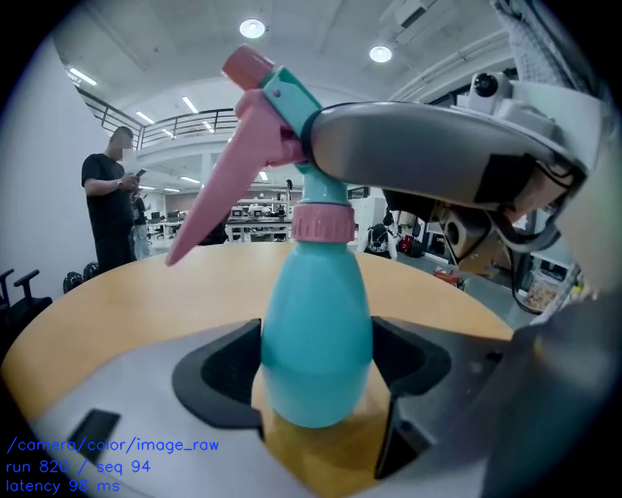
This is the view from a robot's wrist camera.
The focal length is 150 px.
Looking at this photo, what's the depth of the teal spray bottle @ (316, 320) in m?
0.063
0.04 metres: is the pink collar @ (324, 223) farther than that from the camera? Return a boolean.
True
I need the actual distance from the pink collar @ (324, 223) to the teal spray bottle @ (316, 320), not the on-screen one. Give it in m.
0.044
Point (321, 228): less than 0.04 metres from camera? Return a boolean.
False
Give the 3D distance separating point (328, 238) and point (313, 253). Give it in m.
0.010
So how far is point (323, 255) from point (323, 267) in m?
0.005
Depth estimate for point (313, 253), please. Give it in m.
0.068
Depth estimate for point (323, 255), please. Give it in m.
0.068
